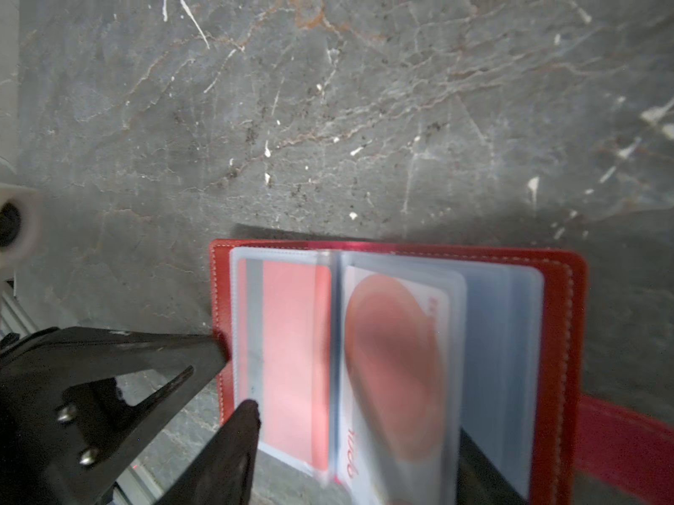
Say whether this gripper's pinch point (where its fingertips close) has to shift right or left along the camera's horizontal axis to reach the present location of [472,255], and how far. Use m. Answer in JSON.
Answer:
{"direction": "right", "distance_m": 0.046}

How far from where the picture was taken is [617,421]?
8.1 centimetres

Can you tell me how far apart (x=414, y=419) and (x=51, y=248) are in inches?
16.77

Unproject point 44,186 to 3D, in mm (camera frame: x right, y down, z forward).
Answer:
(-334, -71, 330)

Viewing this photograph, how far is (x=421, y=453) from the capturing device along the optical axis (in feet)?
0.271

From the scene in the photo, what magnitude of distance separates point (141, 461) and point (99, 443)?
13.5cm

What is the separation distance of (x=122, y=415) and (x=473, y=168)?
200 mm

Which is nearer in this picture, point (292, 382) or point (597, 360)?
point (597, 360)

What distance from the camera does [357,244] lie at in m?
0.122

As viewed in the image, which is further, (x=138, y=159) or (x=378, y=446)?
(x=138, y=159)

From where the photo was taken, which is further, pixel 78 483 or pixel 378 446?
pixel 78 483

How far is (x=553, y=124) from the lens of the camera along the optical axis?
8.7cm

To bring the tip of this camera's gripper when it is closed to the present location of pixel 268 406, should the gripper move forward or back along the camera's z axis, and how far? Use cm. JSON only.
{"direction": "forward", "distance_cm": 4.3}

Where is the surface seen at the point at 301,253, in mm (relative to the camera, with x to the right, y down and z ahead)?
(-15, 0, 122)

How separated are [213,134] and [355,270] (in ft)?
0.423

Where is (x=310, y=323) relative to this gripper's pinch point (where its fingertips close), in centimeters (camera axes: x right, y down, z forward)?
(-1.2, -2.2, 2.7)

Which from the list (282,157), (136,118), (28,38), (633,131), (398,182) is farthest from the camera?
(28,38)

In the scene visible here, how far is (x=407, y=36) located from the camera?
0.109m

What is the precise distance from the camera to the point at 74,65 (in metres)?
0.275

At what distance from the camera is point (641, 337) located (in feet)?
0.257

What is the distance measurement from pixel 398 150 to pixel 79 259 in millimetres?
330

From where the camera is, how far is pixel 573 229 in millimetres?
85

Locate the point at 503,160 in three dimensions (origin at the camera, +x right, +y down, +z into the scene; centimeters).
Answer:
(5.6, -2.9, 9.4)

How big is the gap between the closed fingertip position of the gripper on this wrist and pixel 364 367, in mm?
17

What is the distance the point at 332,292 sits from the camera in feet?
0.382

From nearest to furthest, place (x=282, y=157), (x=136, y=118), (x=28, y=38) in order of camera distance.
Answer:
(x=282, y=157) < (x=136, y=118) < (x=28, y=38)
